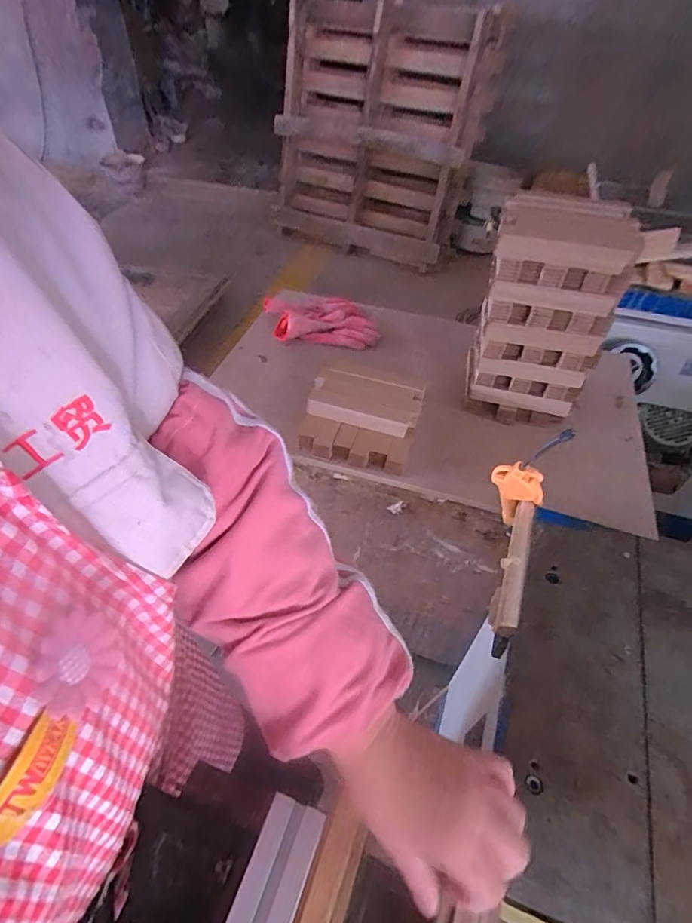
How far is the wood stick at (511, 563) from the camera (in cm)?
53.0
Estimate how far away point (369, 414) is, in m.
0.719
